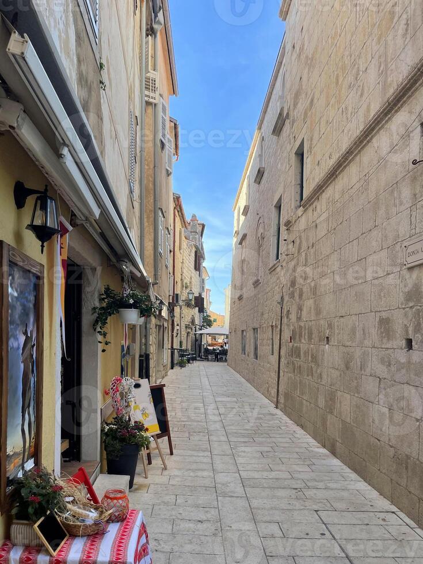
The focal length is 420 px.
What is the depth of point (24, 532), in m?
2.350
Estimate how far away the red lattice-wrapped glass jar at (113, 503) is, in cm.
285.2
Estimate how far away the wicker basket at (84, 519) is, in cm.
249.4
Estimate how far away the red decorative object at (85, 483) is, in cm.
308.6
